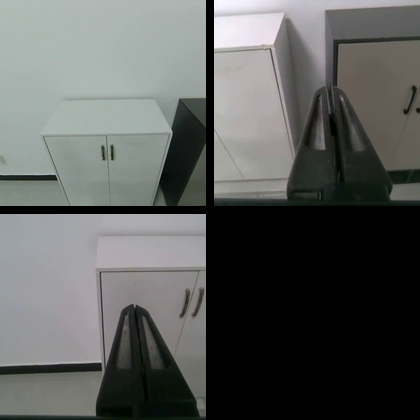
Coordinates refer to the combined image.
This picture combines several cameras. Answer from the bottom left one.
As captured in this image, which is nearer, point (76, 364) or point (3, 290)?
point (3, 290)

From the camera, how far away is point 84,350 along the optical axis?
1.034 metres

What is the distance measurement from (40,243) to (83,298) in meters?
0.266

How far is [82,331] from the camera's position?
949mm

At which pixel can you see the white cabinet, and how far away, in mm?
(195, 300), 503 mm

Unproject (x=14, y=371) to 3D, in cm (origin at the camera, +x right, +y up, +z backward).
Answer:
(-51.0, -31.8, -112.5)

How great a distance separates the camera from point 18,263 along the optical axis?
28.93 inches

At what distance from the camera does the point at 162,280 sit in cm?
46.3

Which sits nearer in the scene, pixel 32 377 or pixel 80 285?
pixel 80 285

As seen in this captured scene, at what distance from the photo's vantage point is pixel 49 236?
26.62 inches

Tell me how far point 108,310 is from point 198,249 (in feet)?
1.063

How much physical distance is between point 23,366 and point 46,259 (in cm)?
66.6

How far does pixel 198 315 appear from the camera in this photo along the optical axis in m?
0.539

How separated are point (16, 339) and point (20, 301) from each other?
0.240 metres

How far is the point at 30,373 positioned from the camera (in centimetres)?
113.4

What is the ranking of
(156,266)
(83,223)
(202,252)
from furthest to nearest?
(83,223) > (202,252) > (156,266)

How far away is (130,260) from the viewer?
47.1cm

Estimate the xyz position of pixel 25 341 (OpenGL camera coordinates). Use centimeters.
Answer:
(-39.0, -12.5, -98.8)
